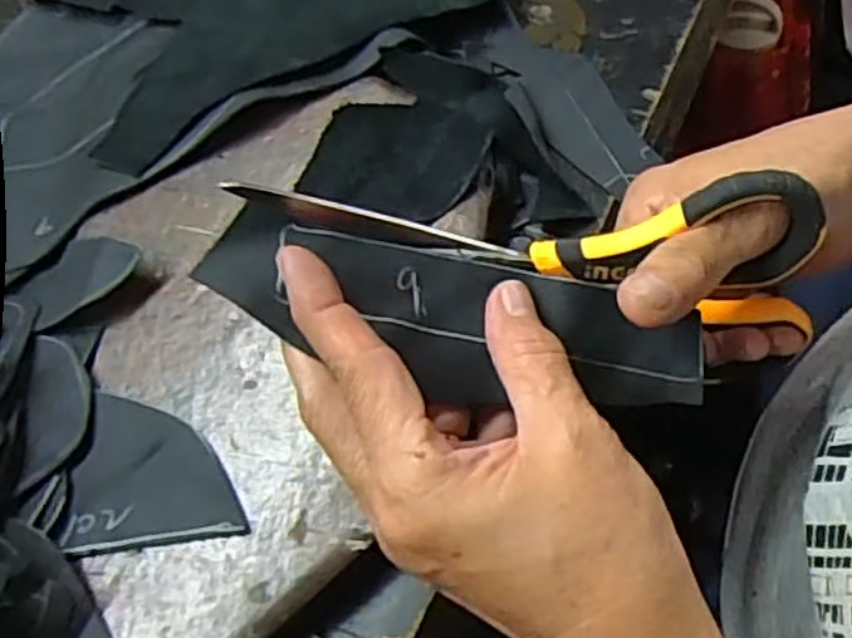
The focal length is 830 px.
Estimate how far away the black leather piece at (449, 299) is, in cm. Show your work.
Endpoints: (204, 257), (700, 402)
True size ≈ 16.6 cm
Apparent size = sqrt((700 - 204)^2 + (402 - 257)^2) = 517 px
Distance from the camera = focal length * true size / apparent size = 830 * 16.6 / 517 = 26.6 cm
